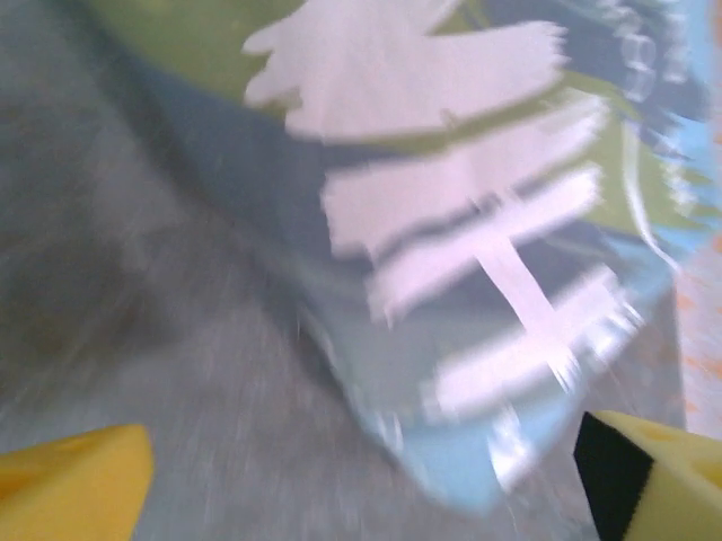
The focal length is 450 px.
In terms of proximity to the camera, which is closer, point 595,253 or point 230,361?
point 230,361

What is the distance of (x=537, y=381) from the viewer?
153 millimetres

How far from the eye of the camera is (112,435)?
0.084 metres

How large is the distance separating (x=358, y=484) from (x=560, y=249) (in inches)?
4.55

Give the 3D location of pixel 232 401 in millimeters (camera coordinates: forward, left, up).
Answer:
(130, 36, -38)

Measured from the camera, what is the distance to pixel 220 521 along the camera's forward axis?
137 mm

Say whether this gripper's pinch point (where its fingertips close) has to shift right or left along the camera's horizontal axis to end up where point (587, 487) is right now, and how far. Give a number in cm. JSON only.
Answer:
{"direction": "right", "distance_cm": 4.7}

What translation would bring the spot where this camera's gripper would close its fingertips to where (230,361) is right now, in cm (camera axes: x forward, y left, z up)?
(3.4, 3.7, 0.9)

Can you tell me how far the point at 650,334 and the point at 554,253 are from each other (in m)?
0.209

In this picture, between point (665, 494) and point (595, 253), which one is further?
point (595, 253)

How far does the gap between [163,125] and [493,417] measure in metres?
0.130

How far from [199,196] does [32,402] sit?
61mm

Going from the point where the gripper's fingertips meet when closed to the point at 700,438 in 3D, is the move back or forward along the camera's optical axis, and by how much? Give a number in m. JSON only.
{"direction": "back", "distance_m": 0.018}

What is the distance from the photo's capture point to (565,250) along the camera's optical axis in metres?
0.161

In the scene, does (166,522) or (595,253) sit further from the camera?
(595,253)

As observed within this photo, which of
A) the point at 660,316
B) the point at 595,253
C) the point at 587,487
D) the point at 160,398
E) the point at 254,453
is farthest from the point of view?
the point at 660,316

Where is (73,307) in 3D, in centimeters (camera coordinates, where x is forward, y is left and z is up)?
(10.1, 6.5, -0.8)

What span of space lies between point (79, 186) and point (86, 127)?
1.3 cm

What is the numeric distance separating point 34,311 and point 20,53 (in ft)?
0.174

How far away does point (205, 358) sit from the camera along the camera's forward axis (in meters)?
0.123

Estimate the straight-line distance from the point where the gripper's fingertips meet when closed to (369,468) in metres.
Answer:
0.088

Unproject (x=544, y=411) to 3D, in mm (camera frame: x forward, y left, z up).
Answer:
(158, -67, -50)

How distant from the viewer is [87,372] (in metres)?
0.106

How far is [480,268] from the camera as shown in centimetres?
13.5

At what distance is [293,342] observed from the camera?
0.454ft

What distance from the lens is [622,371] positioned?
0.293 m

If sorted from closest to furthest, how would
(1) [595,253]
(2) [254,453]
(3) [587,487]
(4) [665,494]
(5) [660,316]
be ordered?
1. (4) [665,494]
2. (3) [587,487]
3. (2) [254,453]
4. (1) [595,253]
5. (5) [660,316]
